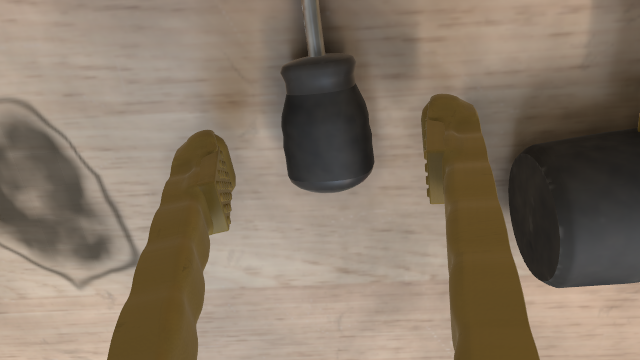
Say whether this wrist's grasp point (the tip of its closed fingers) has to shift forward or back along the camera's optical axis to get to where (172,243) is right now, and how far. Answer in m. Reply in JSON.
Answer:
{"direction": "back", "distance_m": 0.059}

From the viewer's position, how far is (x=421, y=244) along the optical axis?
0.23m

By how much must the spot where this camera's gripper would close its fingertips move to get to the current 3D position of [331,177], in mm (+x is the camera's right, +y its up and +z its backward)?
(2, -12, -1)

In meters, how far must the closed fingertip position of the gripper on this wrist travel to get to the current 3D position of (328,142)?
0.004

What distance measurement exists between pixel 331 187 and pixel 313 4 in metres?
0.07

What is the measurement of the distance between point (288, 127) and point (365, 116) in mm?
29

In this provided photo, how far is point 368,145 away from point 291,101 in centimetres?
3.3

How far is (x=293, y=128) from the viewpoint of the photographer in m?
0.17

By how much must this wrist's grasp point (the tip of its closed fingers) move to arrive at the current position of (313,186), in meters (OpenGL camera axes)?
(-0.004, -0.015, -0.004)

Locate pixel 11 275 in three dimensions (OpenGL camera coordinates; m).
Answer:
(-0.159, -0.049, -0.242)

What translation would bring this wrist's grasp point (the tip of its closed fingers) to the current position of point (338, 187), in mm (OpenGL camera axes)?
(5, -15, -3)

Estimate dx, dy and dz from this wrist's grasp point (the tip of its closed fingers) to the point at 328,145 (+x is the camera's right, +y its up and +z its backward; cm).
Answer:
(0.1, 0.0, 0.3)

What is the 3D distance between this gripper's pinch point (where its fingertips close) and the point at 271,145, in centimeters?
4.0

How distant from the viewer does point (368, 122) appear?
181 mm

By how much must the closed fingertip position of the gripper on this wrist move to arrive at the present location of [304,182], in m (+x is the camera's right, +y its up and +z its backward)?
(-0.008, -0.014, -0.005)

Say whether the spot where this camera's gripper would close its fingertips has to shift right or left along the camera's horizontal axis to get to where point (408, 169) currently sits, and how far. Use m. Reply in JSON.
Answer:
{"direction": "right", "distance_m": 0.037}

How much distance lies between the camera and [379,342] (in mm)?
256

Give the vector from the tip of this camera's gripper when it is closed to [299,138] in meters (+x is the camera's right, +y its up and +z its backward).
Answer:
(-0.009, 0.003, 0.001)

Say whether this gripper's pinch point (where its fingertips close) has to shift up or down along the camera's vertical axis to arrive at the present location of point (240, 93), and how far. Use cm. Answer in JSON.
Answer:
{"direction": "up", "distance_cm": 2.3}

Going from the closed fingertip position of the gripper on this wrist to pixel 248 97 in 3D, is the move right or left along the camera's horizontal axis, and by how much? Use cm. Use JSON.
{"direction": "left", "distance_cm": 3.2}
